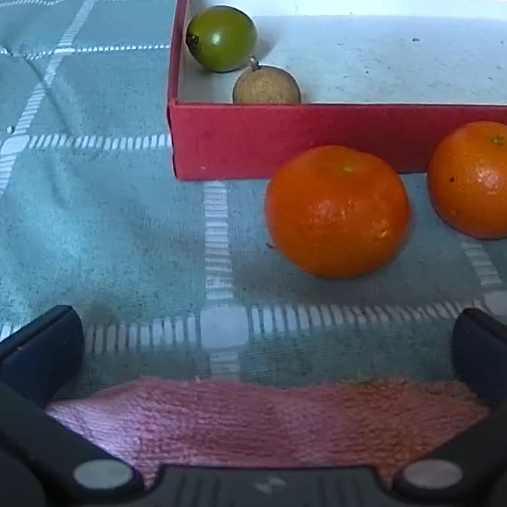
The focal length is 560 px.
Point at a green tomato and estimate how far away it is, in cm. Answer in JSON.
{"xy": [222, 38], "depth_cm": 27.1}
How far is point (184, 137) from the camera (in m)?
0.202
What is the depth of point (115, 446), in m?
0.109
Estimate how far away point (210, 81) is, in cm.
27.6
